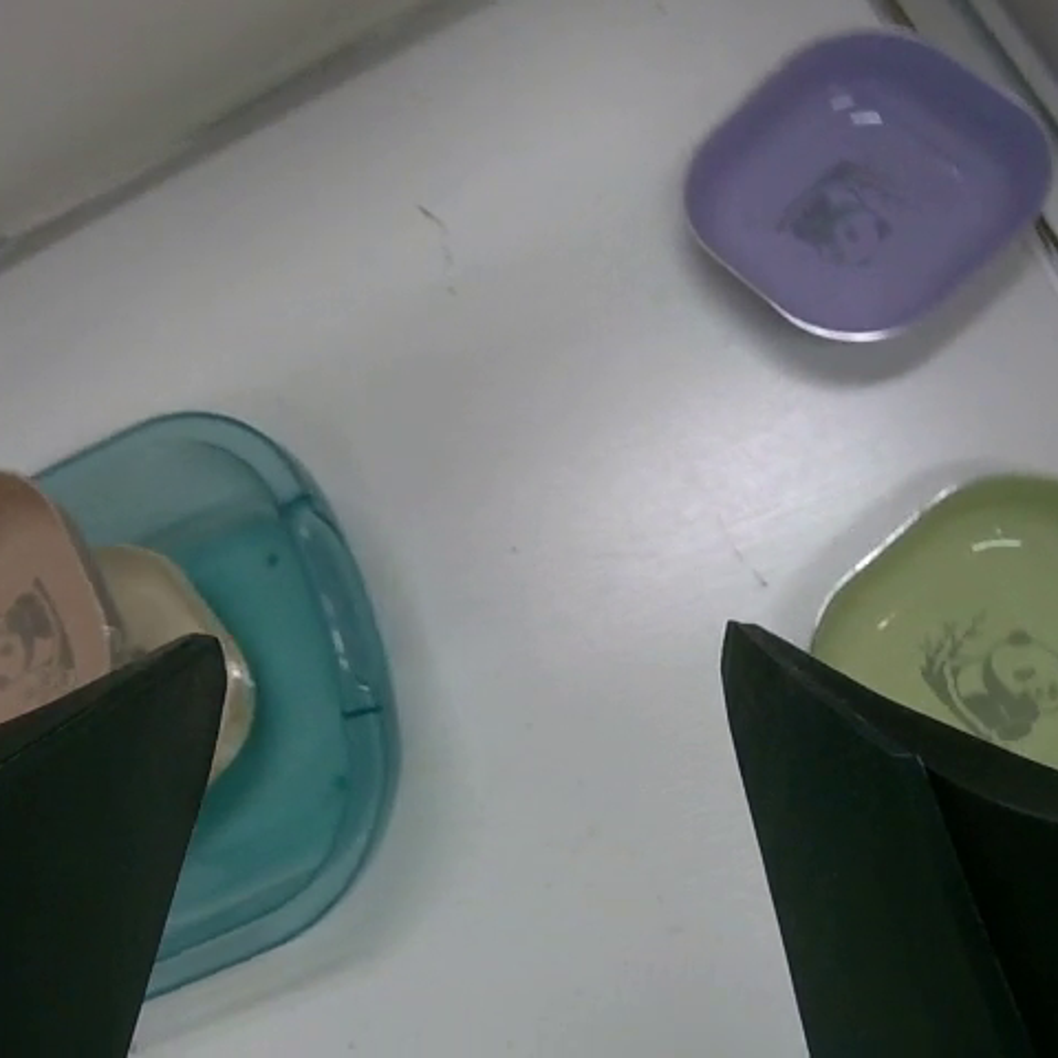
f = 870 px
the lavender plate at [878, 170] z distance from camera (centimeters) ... 43.2
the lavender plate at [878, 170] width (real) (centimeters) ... 13.8
